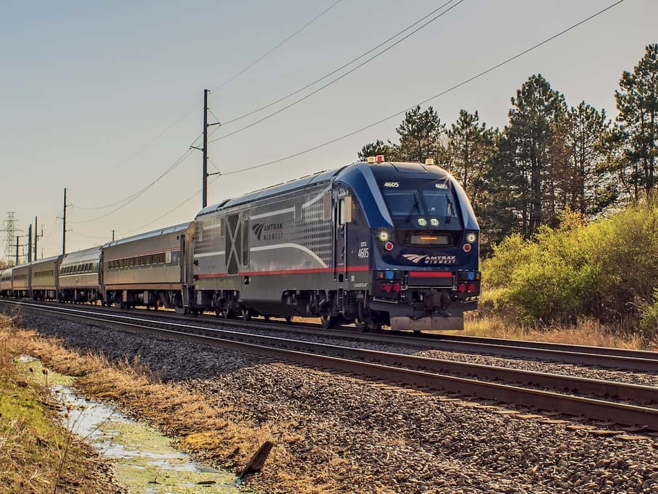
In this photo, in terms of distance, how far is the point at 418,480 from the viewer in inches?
239

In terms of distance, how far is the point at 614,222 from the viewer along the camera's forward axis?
779 inches

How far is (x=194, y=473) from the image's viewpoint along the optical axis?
7.04 meters

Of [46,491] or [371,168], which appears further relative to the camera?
[371,168]

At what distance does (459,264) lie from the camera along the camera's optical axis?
642 inches

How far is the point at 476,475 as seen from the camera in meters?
6.03

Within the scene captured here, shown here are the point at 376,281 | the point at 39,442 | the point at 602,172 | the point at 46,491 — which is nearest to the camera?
the point at 46,491

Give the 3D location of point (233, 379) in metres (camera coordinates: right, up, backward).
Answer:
(-1.39, -1.92, -11.03)

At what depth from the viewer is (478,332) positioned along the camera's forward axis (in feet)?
64.0

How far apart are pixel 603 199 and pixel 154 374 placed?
4237 cm

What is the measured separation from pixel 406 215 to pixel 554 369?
19.6 feet

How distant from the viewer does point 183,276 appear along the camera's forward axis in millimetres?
27942

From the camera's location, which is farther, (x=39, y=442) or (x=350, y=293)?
(x=350, y=293)

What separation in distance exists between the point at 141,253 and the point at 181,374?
22809 mm

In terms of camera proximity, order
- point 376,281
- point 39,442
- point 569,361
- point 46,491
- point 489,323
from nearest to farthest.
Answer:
point 46,491 → point 39,442 → point 569,361 → point 376,281 → point 489,323

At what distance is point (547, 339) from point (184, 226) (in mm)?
15755

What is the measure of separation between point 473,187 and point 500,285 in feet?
75.9

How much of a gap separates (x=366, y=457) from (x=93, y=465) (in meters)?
2.54

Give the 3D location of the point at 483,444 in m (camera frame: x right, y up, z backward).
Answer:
(1.35, -1.72, -6.71)

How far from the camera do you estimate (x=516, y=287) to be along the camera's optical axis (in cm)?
2017

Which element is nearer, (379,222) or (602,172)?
(379,222)

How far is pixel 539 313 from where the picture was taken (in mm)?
19520

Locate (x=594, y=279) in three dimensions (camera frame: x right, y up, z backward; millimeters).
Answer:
(6527, -790, -18920)
